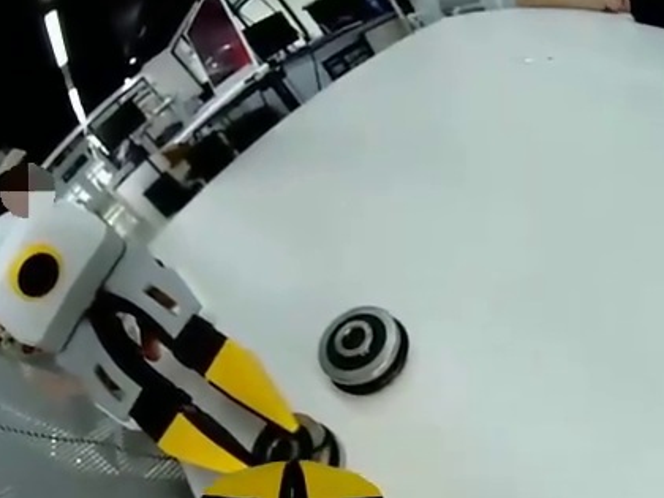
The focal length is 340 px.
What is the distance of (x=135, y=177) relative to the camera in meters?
3.23

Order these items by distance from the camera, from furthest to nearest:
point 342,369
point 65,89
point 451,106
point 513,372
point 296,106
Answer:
point 65,89 > point 296,106 > point 451,106 > point 342,369 > point 513,372

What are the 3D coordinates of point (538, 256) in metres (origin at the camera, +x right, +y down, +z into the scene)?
(0.113, 0.000, 0.158)

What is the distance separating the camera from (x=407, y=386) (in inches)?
5.67

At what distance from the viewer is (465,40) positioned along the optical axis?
0.55m

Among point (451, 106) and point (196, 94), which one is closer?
point (451, 106)

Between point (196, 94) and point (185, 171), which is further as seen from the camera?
point (196, 94)

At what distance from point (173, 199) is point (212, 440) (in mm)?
3856

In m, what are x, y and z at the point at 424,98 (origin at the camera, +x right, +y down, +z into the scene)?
(0.121, -0.193, 0.387)

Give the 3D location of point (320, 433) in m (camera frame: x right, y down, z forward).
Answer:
(-0.004, 0.080, 0.129)

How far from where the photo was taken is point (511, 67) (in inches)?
13.96

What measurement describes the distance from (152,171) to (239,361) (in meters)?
3.85

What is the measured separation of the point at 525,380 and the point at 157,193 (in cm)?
391.4

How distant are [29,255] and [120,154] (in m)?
4.03

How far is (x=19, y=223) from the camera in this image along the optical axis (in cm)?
10.1

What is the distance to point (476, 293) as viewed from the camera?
0.16 meters

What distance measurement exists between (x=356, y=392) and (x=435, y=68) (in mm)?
508

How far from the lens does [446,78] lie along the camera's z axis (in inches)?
16.19

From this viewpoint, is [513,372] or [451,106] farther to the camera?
[451,106]

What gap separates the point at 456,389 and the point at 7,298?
0.21m

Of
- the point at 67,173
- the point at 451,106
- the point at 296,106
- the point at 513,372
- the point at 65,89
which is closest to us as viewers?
the point at 513,372

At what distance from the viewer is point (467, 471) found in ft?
0.34

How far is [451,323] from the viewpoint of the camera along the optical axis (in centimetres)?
15.7
